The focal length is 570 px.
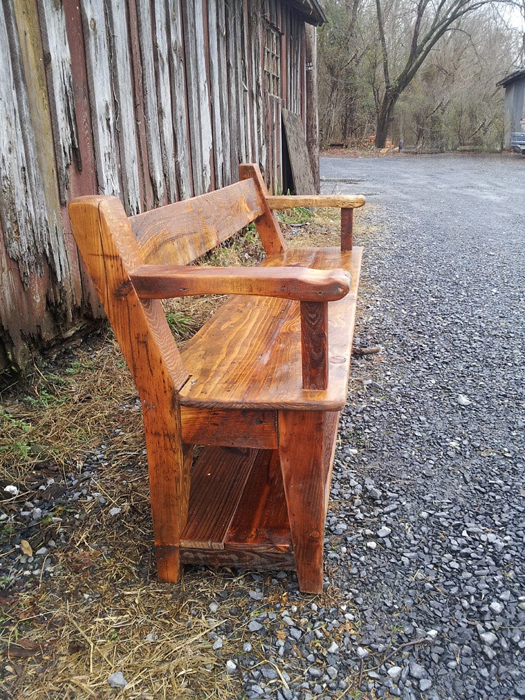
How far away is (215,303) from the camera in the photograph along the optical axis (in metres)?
4.07

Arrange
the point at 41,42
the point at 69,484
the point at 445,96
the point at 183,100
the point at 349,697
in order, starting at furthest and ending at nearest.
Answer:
the point at 445,96 > the point at 183,100 > the point at 41,42 > the point at 69,484 > the point at 349,697

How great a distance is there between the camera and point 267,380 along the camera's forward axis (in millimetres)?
1638

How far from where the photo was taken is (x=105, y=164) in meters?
3.15

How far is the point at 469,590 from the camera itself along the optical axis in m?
1.70

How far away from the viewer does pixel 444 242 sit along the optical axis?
21.2ft

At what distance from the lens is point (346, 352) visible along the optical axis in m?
1.79

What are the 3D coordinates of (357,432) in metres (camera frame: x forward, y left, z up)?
(2.61, -0.44, -0.38)

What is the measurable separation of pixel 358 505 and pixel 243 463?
45cm

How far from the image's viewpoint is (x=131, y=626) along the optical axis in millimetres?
1584

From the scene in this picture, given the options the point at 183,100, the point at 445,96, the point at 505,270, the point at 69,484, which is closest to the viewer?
the point at 69,484

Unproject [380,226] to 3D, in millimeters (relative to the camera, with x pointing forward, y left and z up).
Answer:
(7352, -1518, 1593)

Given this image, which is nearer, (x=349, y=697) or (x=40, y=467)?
(x=349, y=697)

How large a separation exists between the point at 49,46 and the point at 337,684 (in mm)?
2835

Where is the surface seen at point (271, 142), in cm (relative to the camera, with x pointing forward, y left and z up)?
(702, -11, 256)

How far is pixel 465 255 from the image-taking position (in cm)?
582

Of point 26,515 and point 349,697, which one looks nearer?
point 349,697

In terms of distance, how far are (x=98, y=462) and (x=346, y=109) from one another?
25.5 m

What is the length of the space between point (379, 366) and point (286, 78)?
5.84 metres

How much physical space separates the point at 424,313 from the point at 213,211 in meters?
2.34

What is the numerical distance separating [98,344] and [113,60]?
1577 mm

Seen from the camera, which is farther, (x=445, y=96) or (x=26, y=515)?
(x=445, y=96)

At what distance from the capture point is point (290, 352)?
6.14 feet
